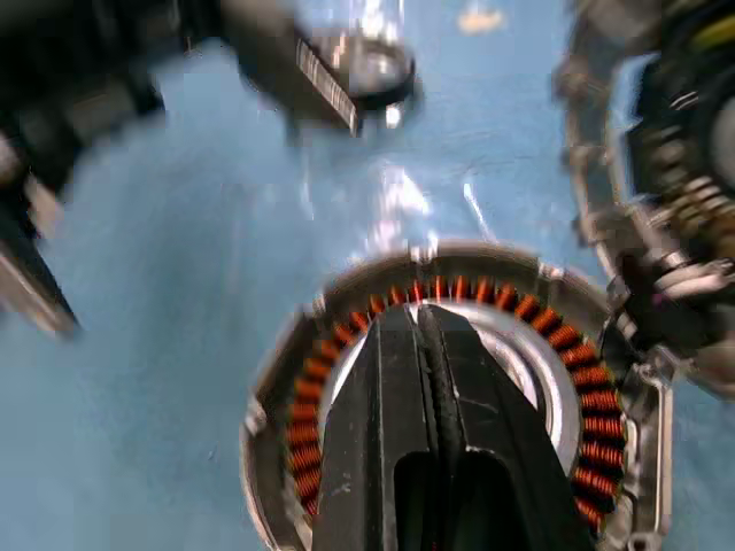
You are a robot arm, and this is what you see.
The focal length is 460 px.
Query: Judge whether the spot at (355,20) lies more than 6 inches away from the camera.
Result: yes
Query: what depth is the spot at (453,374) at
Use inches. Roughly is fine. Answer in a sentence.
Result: Relative to the camera, the spot at (453,374) sits at a depth of 3 inches.
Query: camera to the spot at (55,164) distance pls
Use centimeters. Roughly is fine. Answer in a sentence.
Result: The camera sees the spot at (55,164) at a depth of 12 centimeters.
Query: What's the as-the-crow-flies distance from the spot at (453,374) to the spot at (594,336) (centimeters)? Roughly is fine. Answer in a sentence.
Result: The distance separating the spot at (453,374) and the spot at (594,336) is roughly 6 centimeters.
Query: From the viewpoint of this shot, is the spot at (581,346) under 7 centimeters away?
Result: no
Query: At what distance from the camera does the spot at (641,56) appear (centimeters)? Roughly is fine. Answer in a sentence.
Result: Measured from the camera, the spot at (641,56) is 8 centimeters away.
